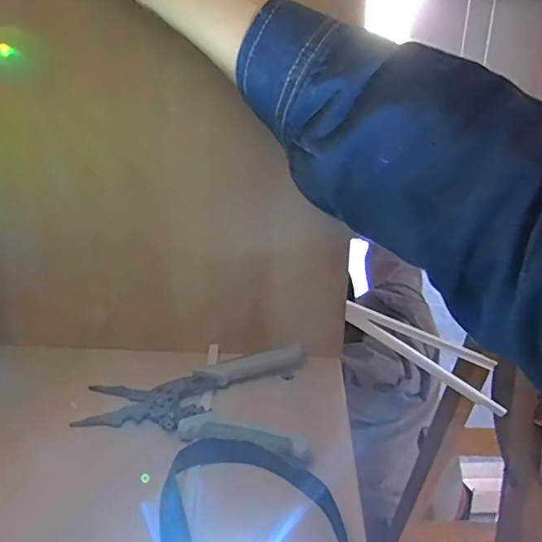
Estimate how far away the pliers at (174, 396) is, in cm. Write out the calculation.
Edges: (71, 423), (309, 464)
True span parallel to the image plane ≈ 20.4 cm
Apparent span = sqrt((309 - 71)^2 + (464 - 423)^2) = 242 px
Focal length ≈ 500 px
Distance = focal length * true span / apparent span = 500 * 20.4 / 242 = 42.1 cm
